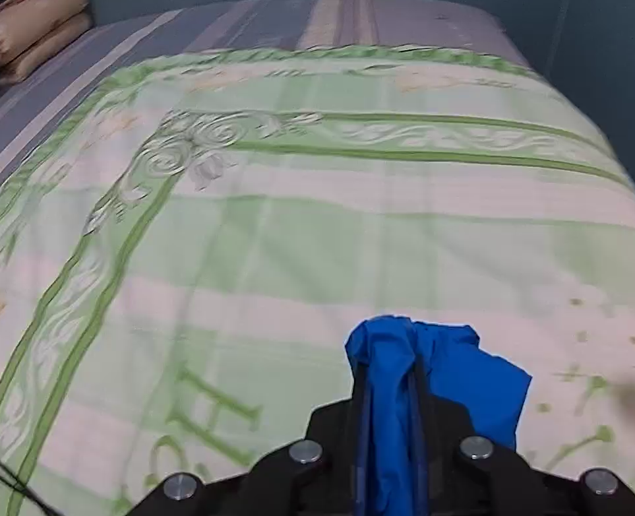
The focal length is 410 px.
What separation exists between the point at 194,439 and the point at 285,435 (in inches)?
2.63

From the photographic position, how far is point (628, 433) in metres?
0.210

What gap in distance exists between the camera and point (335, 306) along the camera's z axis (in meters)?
0.330

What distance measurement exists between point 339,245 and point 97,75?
3.209 ft

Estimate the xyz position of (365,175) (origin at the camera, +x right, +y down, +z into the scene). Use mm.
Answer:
(52, -91, 443)

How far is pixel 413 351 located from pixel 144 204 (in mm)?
413

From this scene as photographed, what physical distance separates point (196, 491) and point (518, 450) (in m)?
0.237

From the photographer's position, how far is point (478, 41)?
887 millimetres

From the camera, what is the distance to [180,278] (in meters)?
0.364

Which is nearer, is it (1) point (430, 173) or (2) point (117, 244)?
(2) point (117, 244)

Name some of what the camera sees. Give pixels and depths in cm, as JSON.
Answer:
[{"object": "blue bag", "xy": [392, 428], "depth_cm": 9.3}]

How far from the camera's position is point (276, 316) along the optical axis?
32.8 cm

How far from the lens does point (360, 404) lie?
94 millimetres

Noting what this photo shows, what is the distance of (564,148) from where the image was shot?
0.439 meters

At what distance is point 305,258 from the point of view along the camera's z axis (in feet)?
1.206

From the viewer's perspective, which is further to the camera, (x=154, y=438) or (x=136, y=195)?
(x=136, y=195)

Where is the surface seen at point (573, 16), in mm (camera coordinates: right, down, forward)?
(923, -949, 1112)

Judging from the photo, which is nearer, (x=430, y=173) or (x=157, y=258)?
(x=157, y=258)
